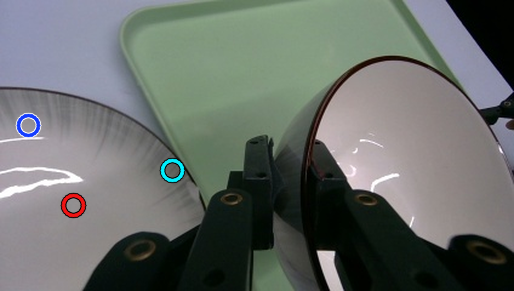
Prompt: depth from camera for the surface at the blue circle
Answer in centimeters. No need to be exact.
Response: 14

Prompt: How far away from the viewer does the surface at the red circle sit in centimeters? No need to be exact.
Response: 15

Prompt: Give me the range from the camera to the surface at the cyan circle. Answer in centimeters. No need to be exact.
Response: 16

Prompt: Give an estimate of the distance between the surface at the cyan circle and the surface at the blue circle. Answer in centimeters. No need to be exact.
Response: 8

